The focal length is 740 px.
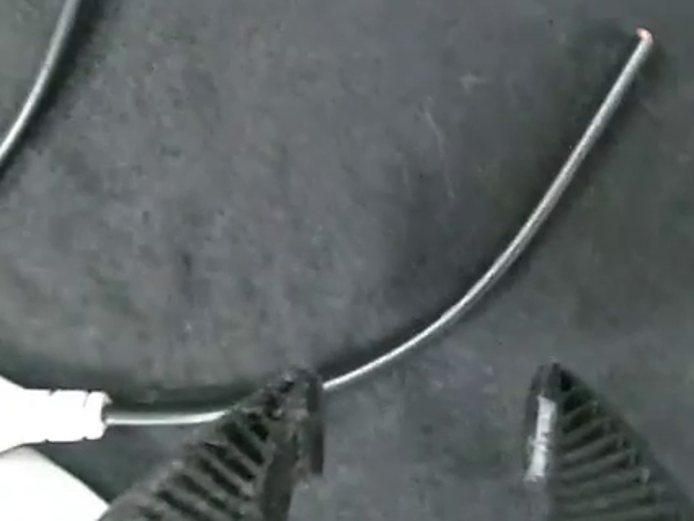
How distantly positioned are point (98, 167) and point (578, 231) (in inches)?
3.49

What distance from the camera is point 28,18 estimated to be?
0.136 meters

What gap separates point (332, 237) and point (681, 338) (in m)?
0.067

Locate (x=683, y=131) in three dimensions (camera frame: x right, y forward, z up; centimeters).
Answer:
(5.7, 12.4, 2.2)

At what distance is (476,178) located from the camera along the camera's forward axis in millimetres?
131

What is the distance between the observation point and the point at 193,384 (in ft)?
0.491

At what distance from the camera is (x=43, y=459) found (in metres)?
0.154

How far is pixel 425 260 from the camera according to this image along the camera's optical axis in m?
0.136

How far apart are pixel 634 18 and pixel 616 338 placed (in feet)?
0.182

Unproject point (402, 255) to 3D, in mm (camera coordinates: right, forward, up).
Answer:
(10, 137, 1)

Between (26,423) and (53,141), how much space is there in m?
0.056

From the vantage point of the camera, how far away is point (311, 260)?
14.0 cm

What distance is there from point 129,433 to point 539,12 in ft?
0.370

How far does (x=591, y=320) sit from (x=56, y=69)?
0.350 ft

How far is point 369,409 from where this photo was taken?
145mm

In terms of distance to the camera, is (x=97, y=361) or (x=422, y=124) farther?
(x=97, y=361)

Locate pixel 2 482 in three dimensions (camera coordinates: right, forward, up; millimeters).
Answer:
(-67, 147, -44)

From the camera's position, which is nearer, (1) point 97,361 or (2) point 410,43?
(2) point 410,43

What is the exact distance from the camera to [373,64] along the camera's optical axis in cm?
12.9

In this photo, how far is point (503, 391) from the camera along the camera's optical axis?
0.140 metres
